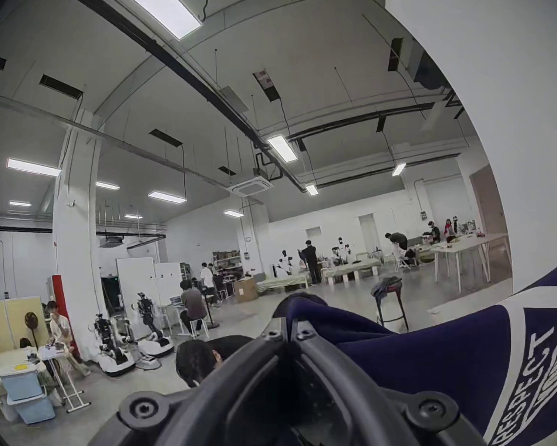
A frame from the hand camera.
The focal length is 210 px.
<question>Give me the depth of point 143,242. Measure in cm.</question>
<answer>919.8 cm.</answer>
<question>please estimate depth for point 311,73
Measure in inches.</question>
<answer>166.4 in.</answer>
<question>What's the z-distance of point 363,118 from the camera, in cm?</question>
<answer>379.9 cm.</answer>
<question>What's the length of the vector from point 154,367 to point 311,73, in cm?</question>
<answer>665.0 cm.</answer>
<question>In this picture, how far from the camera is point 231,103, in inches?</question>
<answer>188.7 in.</answer>
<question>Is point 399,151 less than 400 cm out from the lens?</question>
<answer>Nope.</answer>
